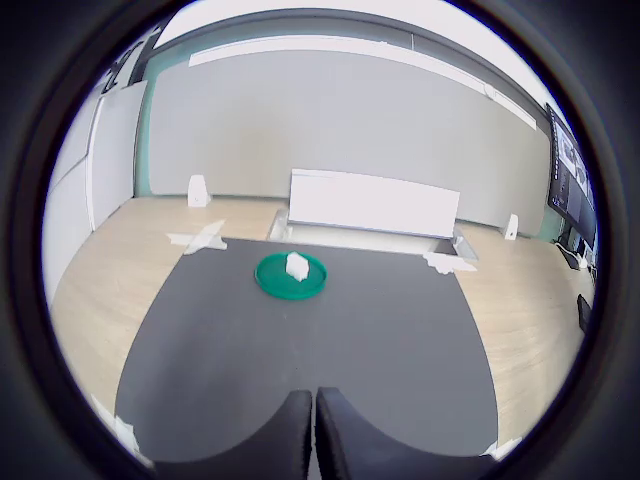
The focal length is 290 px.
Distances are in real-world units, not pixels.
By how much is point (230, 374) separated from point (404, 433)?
163 millimetres

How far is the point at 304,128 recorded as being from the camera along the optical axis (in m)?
0.433

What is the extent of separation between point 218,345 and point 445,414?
228 mm

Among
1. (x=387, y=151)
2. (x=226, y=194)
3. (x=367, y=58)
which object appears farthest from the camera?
(x=226, y=194)

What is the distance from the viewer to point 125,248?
0.356m

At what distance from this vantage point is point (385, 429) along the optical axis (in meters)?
0.174

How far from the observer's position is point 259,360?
9.16 inches

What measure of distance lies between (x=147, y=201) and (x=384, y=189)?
1.698 feet

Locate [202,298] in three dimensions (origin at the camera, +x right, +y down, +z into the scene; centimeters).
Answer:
(-13.7, 5.8, 29.2)

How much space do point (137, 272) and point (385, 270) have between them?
35.3cm

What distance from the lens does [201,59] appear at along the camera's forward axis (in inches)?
13.18

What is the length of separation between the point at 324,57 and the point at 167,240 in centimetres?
39.8

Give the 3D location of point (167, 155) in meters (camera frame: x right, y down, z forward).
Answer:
(-0.320, -0.191, 0.458)

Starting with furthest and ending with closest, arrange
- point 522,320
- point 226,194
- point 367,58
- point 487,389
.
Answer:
point 226,194
point 367,58
point 522,320
point 487,389

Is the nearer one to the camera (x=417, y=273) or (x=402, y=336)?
(x=402, y=336)

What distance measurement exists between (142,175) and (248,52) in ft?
1.349

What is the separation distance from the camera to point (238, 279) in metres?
0.328

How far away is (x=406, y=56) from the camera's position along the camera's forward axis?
333mm

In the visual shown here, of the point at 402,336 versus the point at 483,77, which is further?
the point at 483,77

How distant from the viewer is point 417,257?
1.311 ft

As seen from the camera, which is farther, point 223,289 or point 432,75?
point 432,75

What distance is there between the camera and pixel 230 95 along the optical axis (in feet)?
1.299

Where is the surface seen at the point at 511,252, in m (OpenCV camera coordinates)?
(0.392, 0.009, 0.447)
